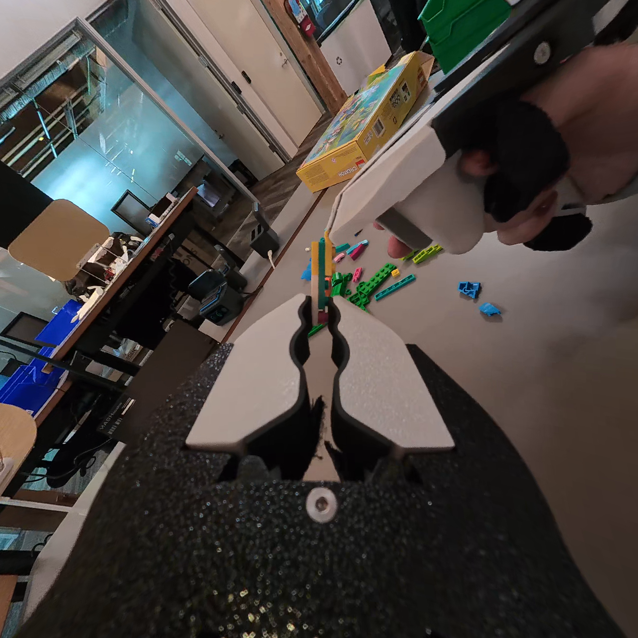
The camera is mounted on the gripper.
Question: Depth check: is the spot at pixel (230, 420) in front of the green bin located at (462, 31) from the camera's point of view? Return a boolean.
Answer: true

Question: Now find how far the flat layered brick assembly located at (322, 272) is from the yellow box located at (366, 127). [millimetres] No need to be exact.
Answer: 473

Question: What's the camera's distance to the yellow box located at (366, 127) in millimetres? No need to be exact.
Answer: 470

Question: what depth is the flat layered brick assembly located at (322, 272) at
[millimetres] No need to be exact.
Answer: 127

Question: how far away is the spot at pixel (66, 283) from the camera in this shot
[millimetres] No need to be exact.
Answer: 1658

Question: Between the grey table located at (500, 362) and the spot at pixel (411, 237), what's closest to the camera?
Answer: spot at pixel (411, 237)

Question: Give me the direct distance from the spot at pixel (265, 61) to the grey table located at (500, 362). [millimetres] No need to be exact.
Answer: 5373

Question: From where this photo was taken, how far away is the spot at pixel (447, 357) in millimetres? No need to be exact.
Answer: 219

